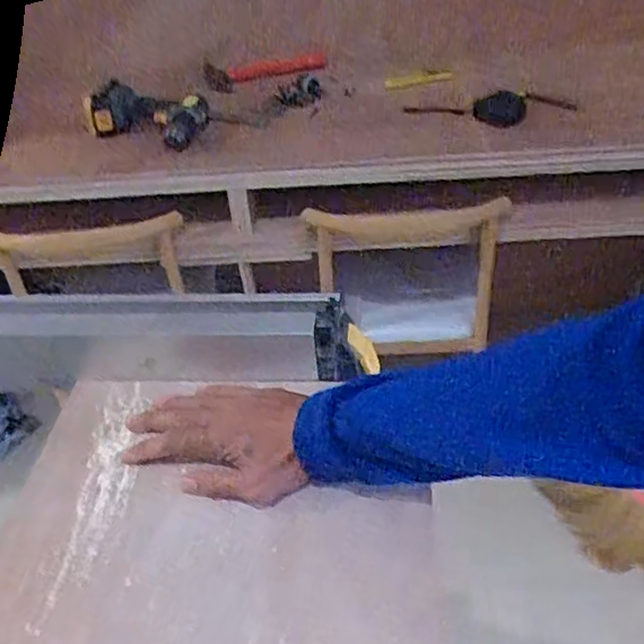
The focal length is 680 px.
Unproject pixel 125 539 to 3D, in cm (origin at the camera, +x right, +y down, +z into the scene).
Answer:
(-15.4, 17.1, 53.6)

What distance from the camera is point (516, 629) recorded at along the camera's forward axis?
4.314ft

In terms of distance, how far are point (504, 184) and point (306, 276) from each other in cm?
40.4

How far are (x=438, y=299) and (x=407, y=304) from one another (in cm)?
6.8

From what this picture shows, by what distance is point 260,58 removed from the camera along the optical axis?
50.50 inches

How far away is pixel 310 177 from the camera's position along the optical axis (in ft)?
3.870

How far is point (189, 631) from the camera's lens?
18.75 inches

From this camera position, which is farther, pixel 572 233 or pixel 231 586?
pixel 572 233

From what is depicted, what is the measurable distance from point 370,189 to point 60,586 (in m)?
0.900

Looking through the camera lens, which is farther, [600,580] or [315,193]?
[600,580]

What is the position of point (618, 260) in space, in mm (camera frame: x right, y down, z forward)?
(620, -129, 1423)

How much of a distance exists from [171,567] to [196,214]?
0.815 m

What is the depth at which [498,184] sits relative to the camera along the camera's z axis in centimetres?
122.2

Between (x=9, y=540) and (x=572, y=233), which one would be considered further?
(x=572, y=233)

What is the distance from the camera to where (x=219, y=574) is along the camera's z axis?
50.8cm

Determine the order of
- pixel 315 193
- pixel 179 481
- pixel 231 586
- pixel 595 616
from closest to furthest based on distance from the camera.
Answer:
1. pixel 231 586
2. pixel 179 481
3. pixel 315 193
4. pixel 595 616

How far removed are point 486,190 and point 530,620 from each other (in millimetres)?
836

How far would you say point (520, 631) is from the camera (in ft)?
4.320

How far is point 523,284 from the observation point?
146.1 centimetres

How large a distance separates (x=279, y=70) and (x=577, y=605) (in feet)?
3.943

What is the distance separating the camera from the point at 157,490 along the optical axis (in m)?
0.564

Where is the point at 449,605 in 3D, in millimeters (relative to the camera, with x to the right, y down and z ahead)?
(246, 549, 1320)

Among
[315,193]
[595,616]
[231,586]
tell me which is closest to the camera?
[231,586]
